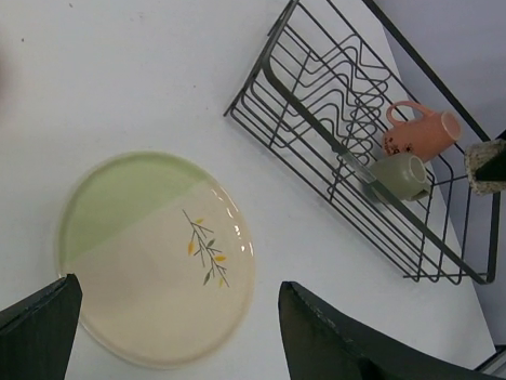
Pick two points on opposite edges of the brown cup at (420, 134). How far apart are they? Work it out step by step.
True size: about 6.6 cm
Opposite edges: (417, 154), (426, 108)
Apparent size = sqrt((426 - 417)^2 + (154 - 108)^2) = 47 px
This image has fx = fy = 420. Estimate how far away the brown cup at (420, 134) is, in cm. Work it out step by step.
Distance = focal length * true size / apparent size = 420 * 6.6 / 47 = 59.0 cm
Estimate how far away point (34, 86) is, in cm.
39.0
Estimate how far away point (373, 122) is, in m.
0.651
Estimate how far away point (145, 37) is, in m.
0.473
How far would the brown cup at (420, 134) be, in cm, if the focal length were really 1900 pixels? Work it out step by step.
Distance = focal length * true size / apparent size = 1900 * 6.6 / 47 = 266.8 cm
